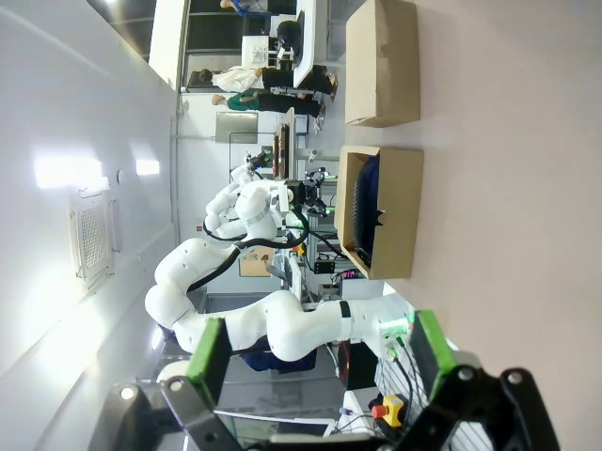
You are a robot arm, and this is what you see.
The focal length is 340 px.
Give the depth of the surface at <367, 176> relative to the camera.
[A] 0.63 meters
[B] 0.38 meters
A
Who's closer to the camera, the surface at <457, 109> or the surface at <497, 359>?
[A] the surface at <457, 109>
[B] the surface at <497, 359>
B
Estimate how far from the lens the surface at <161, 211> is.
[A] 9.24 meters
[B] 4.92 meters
B
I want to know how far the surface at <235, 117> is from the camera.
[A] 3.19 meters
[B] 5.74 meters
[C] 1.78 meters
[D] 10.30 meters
B
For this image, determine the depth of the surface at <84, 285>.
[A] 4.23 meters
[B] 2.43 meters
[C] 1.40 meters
B
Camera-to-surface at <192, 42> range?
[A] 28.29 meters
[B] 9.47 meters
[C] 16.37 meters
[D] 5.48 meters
D
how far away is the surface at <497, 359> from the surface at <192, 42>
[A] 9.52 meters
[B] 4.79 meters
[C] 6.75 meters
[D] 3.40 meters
C
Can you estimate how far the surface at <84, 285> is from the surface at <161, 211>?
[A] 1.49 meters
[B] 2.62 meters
B
